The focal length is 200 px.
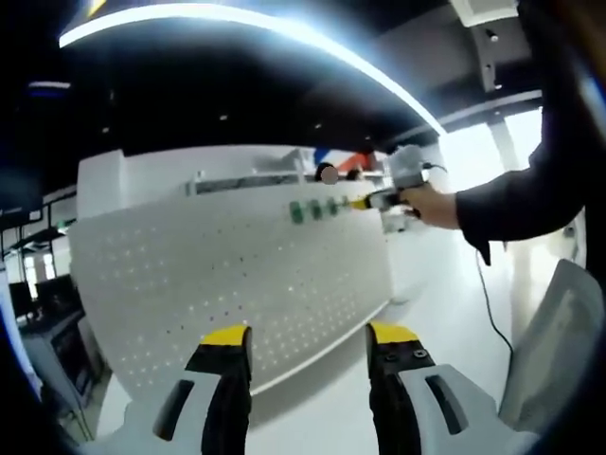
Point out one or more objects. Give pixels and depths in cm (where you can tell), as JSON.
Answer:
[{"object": "green hooks", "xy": [315, 209], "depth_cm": 42.1}, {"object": "dark sleeve", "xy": [516, 194]}, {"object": "cable", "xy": [488, 300]}]

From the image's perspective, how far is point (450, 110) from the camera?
2.97 m

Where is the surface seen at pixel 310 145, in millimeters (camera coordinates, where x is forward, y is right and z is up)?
(3632, 75, 1655)

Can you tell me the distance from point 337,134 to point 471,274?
144.93 inches

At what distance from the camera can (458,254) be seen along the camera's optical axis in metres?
0.73

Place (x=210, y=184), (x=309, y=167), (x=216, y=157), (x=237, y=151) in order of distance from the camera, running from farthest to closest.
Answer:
(x=309, y=167), (x=237, y=151), (x=216, y=157), (x=210, y=184)

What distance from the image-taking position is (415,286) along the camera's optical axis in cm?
59.8

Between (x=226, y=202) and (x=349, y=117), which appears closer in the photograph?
(x=226, y=202)

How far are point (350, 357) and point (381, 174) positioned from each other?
4.54 m

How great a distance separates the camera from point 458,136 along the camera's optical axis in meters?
3.67

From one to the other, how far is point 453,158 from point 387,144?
1.84 meters

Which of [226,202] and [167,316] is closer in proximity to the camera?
[167,316]

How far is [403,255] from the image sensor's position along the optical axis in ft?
3.36

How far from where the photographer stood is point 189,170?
2.38 meters

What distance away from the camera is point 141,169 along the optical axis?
195.1 centimetres

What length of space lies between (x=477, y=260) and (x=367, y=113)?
3447 millimetres

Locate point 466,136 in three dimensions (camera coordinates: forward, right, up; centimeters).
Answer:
(347.9, 407.2, 240.9)

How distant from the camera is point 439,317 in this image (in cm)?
37.5
